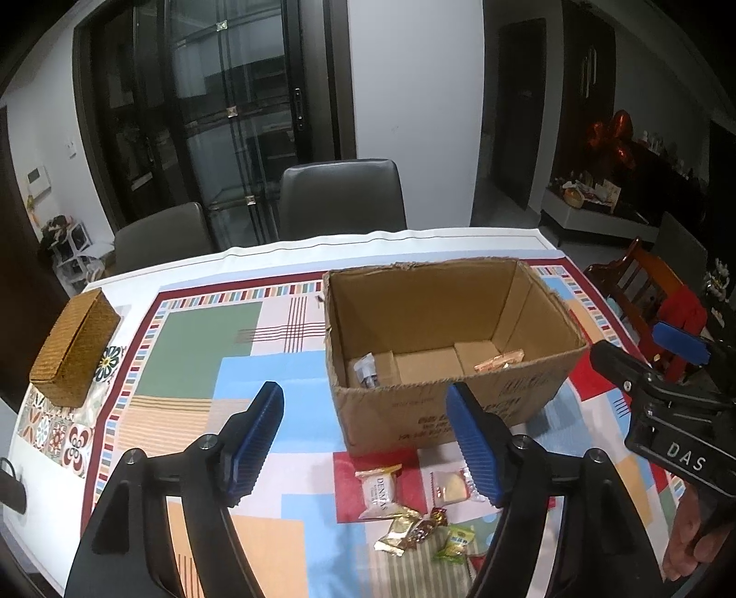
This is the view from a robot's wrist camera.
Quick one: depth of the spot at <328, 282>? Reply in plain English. 27.6 cm or so.
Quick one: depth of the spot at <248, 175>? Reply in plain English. 125.7 cm or so.
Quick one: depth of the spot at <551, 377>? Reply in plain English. 21.3 cm or so.
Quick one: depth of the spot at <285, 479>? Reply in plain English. 27.0 cm or so.
